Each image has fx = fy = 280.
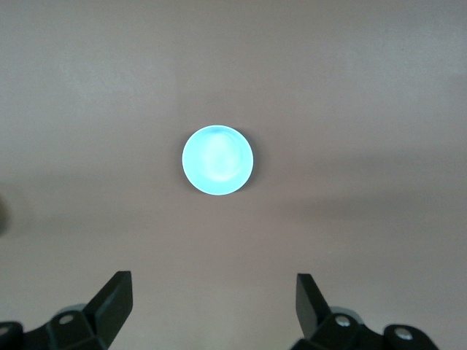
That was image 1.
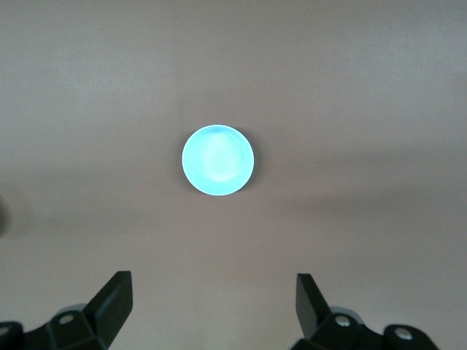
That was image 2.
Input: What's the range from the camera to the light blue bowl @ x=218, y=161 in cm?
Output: 51.3cm.
